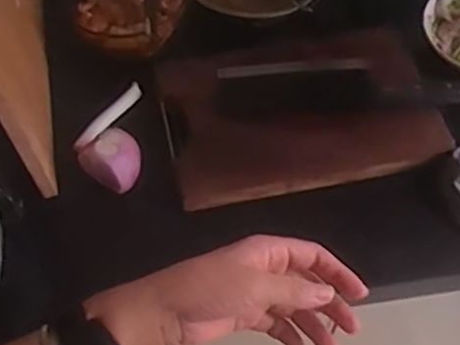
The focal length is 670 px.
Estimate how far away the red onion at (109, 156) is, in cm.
78.1
